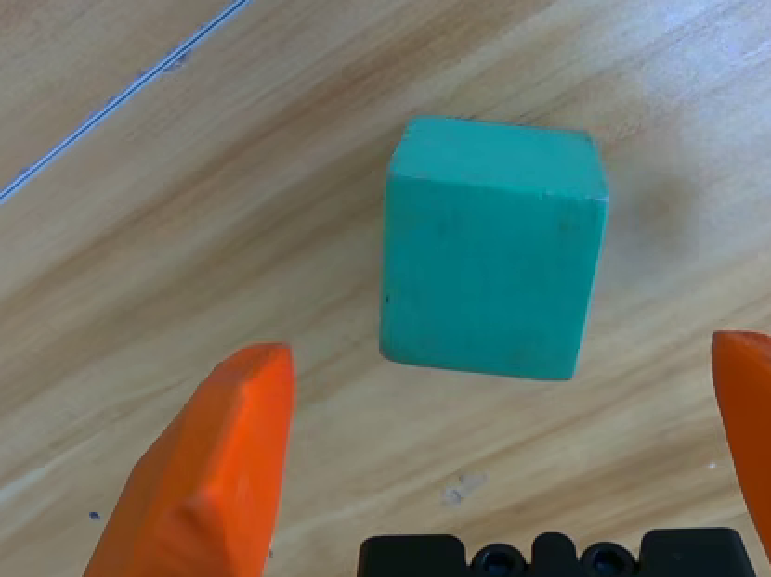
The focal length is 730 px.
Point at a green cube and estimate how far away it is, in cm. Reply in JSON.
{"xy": [495, 206], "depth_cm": 13.1}
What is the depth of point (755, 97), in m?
0.16
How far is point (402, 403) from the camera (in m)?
0.20
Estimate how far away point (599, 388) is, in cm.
19.8
